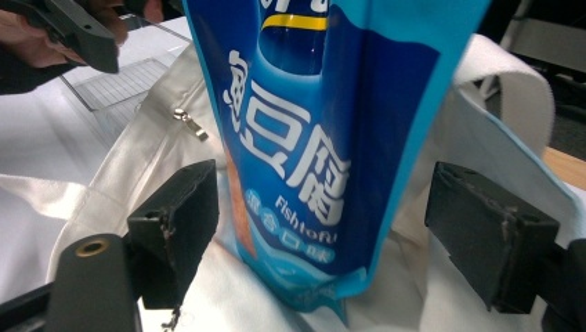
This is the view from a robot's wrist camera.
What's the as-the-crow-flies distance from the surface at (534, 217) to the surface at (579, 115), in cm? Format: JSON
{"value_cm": 185.9}
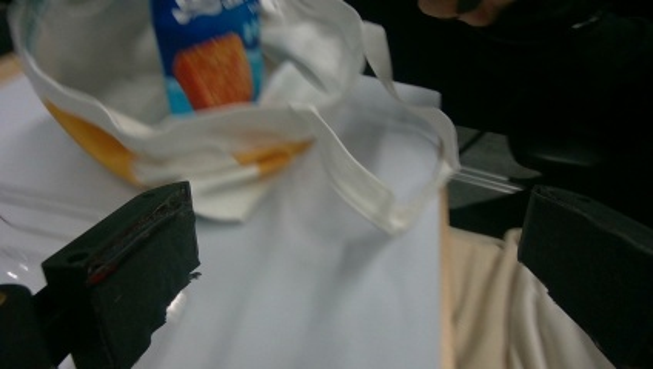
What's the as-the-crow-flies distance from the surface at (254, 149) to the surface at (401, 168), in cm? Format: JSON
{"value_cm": 16.0}
